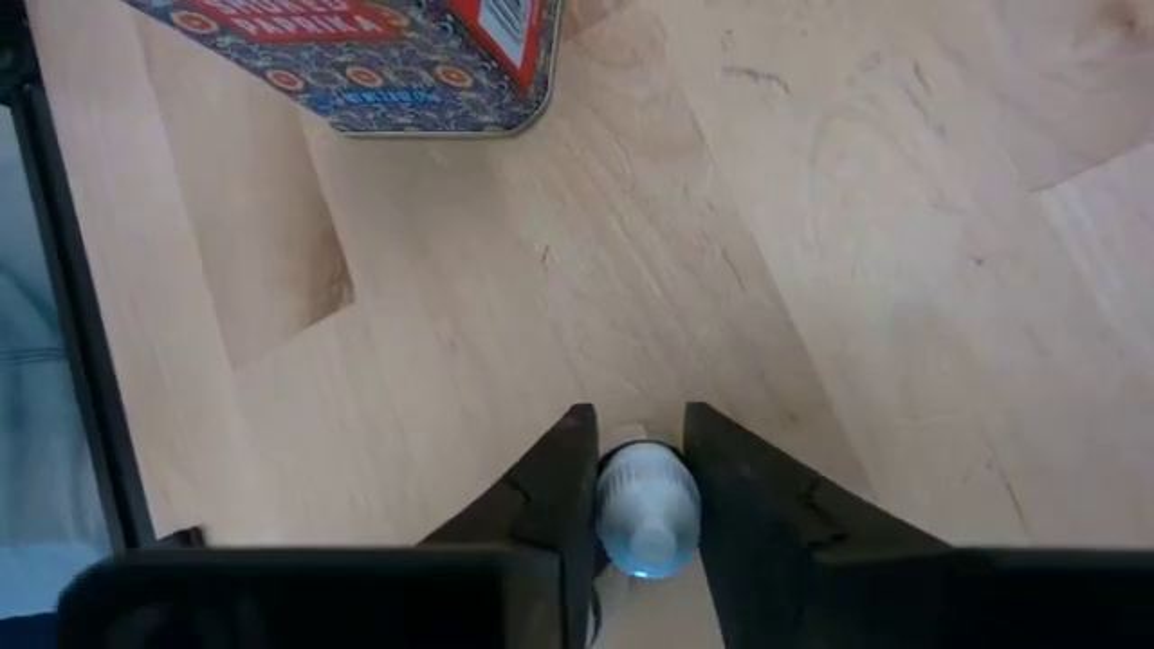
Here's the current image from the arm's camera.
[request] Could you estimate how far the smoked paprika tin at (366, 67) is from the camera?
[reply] Roughly 11.8 centimeters.
